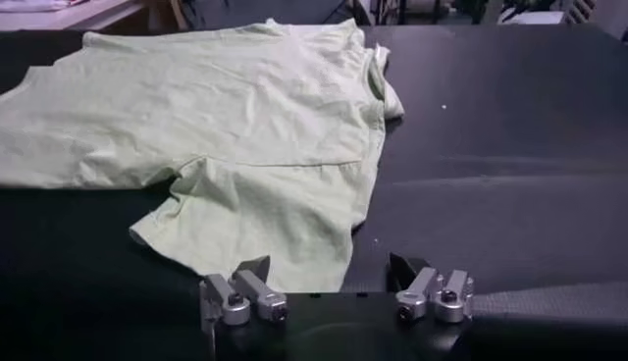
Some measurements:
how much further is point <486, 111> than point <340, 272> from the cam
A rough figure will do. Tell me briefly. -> 169 millimeters.
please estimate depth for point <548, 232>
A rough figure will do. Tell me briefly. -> It's 257 millimeters away.
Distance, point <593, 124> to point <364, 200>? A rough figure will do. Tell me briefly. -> They're about 302 millimeters apart.
